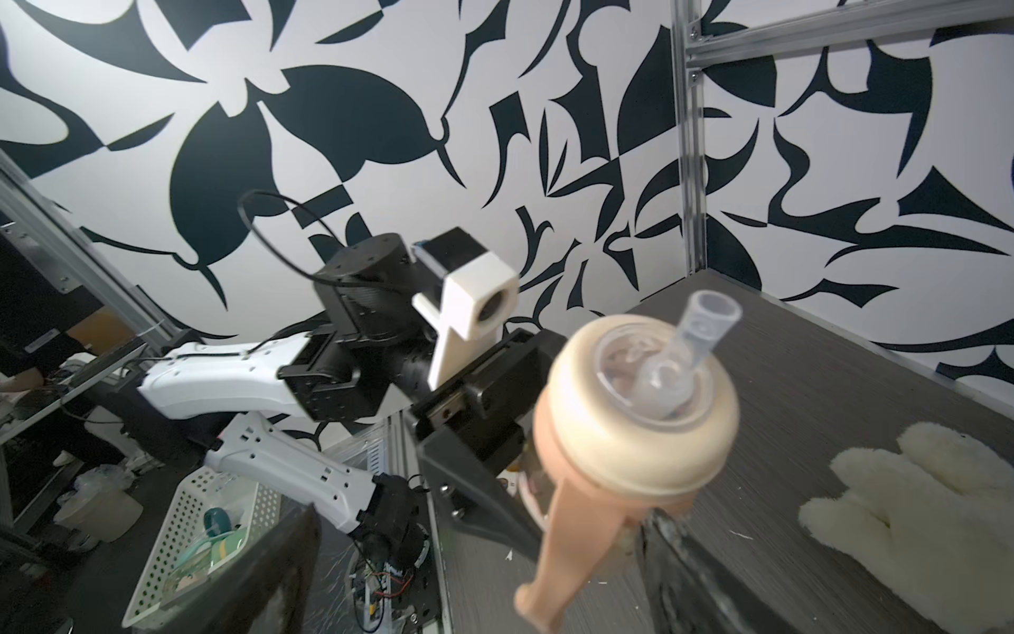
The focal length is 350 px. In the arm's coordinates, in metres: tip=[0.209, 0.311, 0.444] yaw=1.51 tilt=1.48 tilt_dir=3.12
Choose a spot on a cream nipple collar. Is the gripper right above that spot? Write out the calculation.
Cream nipple collar: at (642, 406)
Spot straight below the gripper: (537, 597)
Gap right in the picture ≈ 0.049 m
Gap up in the picture ≈ 0.022 m
Picture right, in the arm's axes = (cos(yaw), sin(yaw)) = (cos(1.51), sin(1.51)) = (0.061, 0.998)
Picture up, in the arm's axes = (-sin(yaw), cos(yaw)) = (-0.998, 0.061)
Move = gap right × picture right + gap up × picture up = 0.049 × (0.061, 0.998) + 0.022 × (-0.998, 0.061) = (-0.019, 0.050) m
New position = tip + move = (0.209, 0.311) + (-0.019, 0.050) = (0.190, 0.361) m
Distance to move = √((-0.019)² + 0.050²) = 0.053 m
Lined up (within 0.02 m)? 0.053 ≥ 0.02, so no
